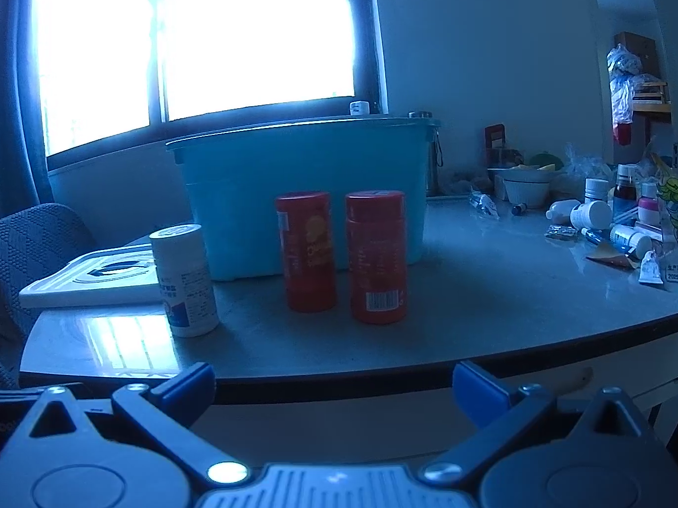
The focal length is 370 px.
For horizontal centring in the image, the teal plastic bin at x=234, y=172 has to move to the right.
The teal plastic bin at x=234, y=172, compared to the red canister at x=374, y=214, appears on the left side in the image.
